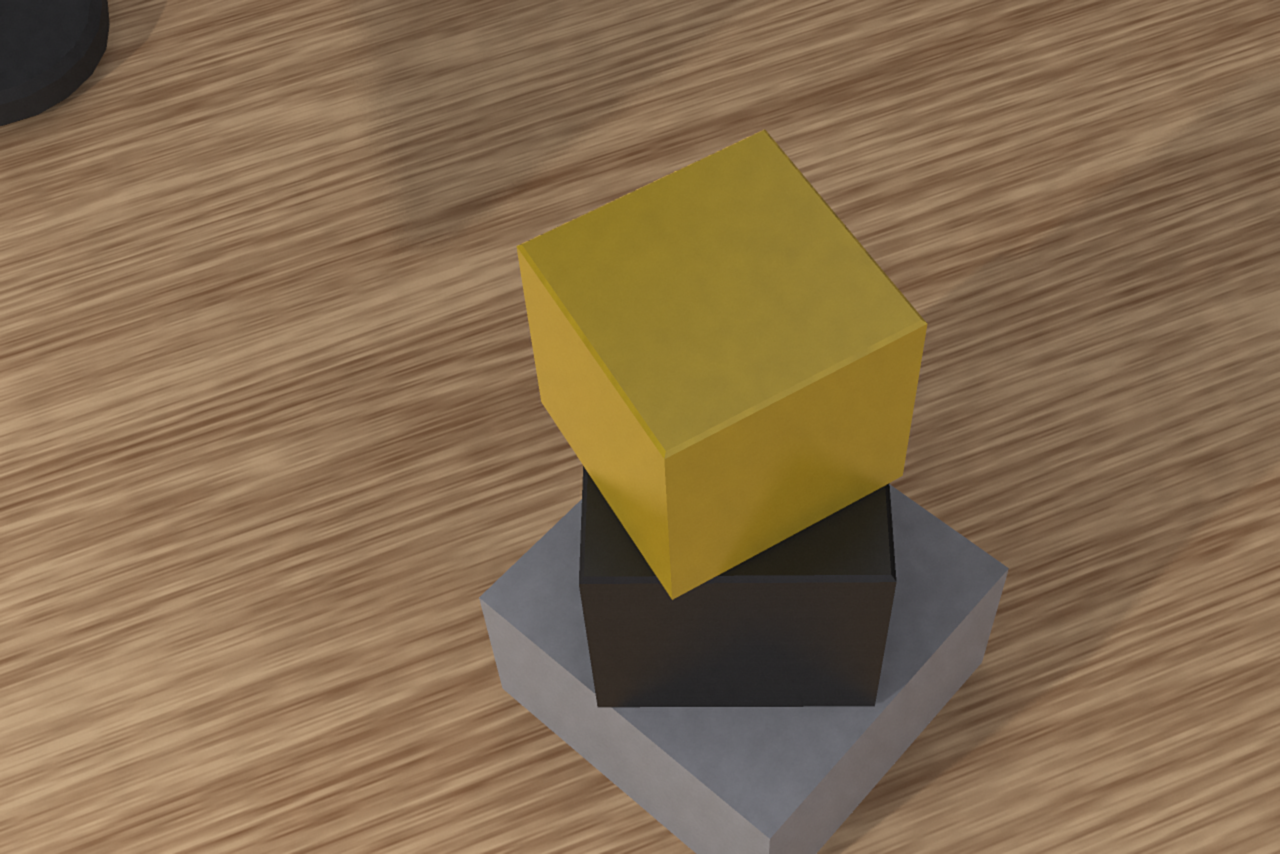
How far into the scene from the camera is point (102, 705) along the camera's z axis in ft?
1.047

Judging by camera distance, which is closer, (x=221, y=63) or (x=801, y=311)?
(x=801, y=311)

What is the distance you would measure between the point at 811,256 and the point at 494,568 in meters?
0.129

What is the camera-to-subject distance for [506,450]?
34.5 cm

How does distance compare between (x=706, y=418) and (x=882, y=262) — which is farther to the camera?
(x=882, y=262)

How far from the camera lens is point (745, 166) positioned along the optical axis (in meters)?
0.230

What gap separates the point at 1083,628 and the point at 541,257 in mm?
145

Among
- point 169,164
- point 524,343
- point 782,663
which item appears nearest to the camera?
point 782,663

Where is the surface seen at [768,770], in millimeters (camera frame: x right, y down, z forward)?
(20, 52, 270)

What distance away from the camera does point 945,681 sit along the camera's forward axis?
30.0 cm

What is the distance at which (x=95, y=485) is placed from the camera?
344 mm

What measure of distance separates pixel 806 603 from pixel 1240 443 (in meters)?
0.133

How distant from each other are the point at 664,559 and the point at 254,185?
190 millimetres

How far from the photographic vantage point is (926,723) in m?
0.309

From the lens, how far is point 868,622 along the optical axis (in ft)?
0.817

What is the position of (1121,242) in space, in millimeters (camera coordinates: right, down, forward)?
(99, -38, 366)

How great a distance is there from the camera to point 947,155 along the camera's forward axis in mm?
380

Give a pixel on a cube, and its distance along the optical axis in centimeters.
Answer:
(722, 358), 21.3 centimeters
